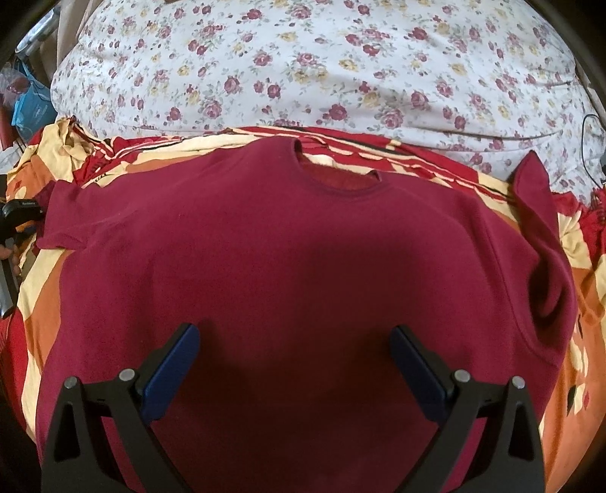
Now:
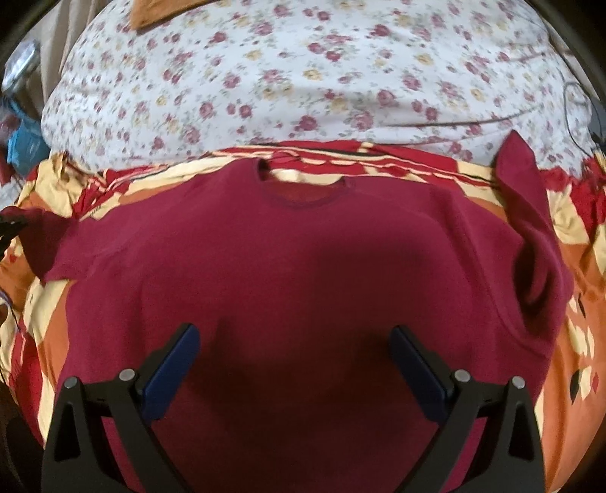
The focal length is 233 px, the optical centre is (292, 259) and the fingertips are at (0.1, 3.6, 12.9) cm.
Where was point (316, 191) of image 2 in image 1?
[356, 180]
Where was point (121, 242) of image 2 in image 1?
[127, 213]
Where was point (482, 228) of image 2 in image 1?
[503, 238]
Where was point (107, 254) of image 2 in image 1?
[111, 225]
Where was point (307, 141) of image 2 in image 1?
[335, 130]
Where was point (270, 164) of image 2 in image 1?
[302, 146]
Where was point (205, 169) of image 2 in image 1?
[225, 145]
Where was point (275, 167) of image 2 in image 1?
[304, 151]
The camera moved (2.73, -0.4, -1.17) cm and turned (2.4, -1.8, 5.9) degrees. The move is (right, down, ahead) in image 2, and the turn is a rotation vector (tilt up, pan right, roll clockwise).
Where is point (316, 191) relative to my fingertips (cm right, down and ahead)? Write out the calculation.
Match in image 1: (356, 180)
Lens distortion: too large to triangulate
Estimated depth ≈ 16.6 cm
Right of the camera ≈ 1.7 cm
Down from the camera ≈ -5.0 cm
From the fingertips = (right, down, depth) - fingertips = (1.7, -5.0, 16.6) - (0.1, 3.6, 12.9) = (1.6, -8.6, 3.7) cm
If I closed now, would that point be between the fingertips? no
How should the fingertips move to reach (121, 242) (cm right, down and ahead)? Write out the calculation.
Match in image 1: (127, 213)
Lens distortion: too large to triangulate
Estimated depth ≈ 18.7 cm
Right of the camera ≈ -17.3 cm
Down from the camera ≈ -1.7 cm
From the fingertips = (right, down, depth) - fingertips = (-17.3, -1.7, 18.7) - (0.1, 3.6, 12.9) = (-17.4, -5.3, 5.8) cm
If I closed now, would that point be between the fingertips? no
